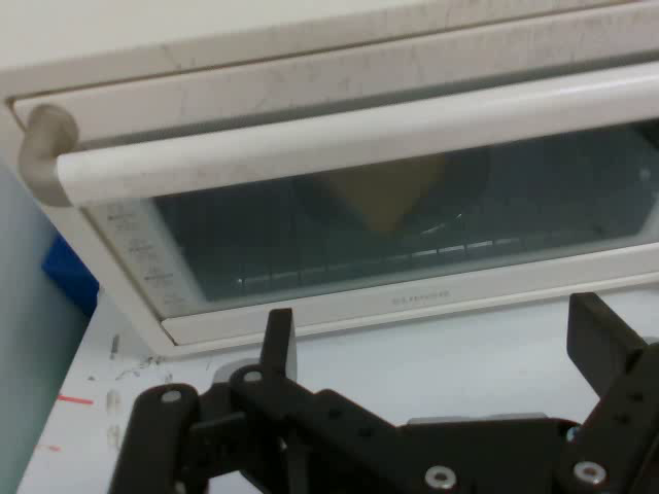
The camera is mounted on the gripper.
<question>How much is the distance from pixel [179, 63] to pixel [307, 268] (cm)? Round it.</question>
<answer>approx 21 centimeters</answer>
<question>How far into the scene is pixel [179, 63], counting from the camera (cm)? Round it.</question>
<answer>Roughly 28 centimeters.</answer>
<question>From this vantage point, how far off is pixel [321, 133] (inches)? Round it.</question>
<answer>10 inches.</answer>
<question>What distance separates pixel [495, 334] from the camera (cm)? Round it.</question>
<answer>52 centimeters from the camera.</answer>
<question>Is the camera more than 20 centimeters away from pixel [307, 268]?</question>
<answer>Yes</answer>
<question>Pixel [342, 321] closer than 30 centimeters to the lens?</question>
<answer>No</answer>
